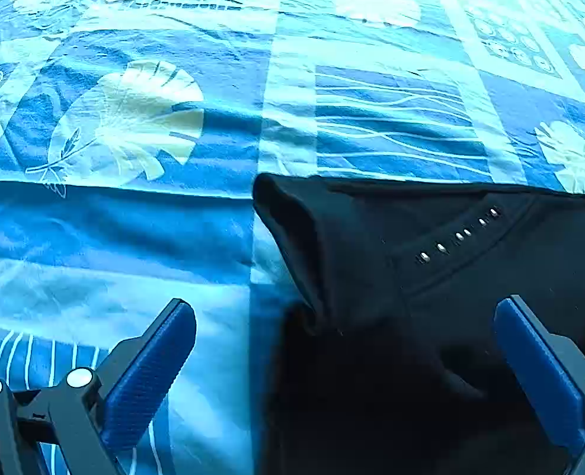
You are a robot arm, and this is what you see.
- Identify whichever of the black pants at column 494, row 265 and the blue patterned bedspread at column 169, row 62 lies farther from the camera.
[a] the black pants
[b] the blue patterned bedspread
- [b]
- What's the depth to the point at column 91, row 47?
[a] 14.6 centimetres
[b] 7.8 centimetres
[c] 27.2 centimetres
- [c]
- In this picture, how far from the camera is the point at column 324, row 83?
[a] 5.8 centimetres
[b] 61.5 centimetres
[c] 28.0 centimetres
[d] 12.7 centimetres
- [c]
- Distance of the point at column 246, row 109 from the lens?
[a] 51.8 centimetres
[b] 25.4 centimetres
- [b]
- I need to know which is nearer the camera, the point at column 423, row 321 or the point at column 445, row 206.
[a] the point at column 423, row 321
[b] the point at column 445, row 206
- [a]
